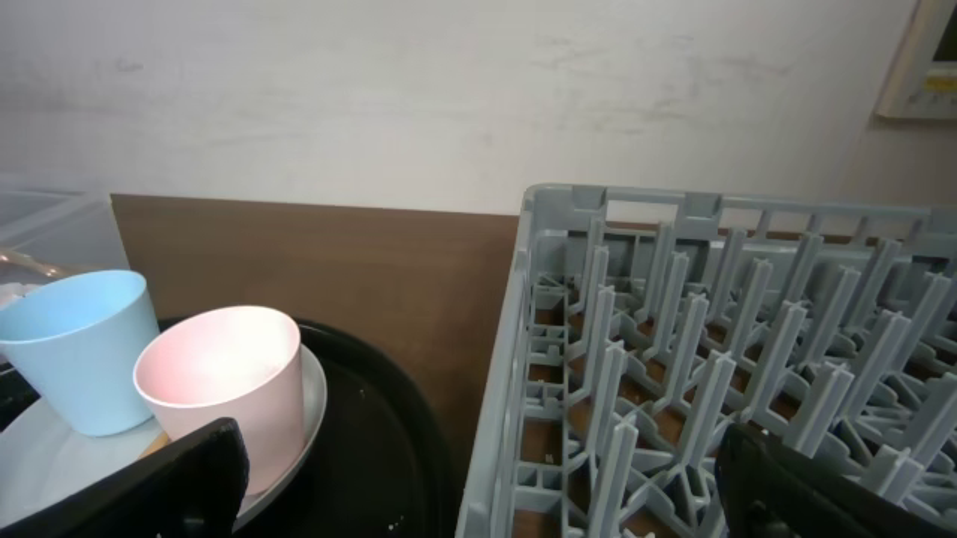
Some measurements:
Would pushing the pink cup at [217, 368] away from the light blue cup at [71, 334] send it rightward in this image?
yes
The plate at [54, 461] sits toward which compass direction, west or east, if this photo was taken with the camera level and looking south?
east
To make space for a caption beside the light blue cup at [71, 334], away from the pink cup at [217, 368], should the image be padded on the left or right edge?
left
